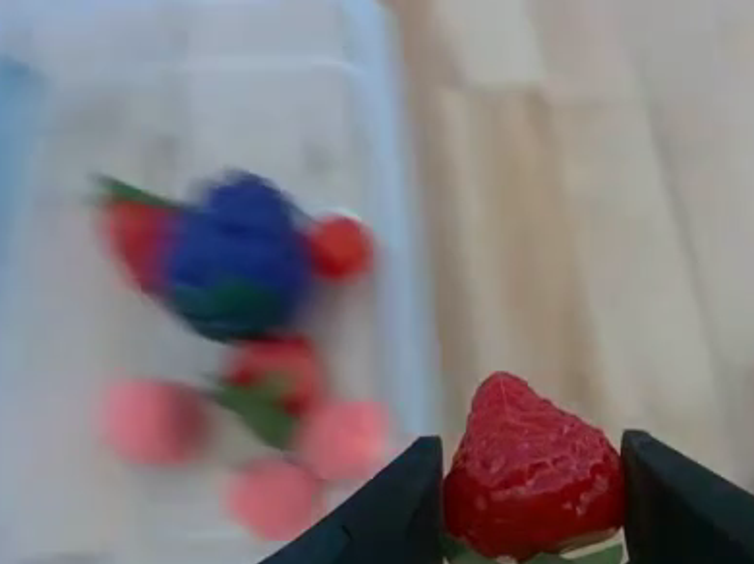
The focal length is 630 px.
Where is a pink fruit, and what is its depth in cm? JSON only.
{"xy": [275, 495], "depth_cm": 19.7}
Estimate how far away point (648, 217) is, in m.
0.258
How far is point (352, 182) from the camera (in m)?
0.257
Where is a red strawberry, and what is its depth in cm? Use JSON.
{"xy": [536, 479], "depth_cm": 9.5}
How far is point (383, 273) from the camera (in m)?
0.245
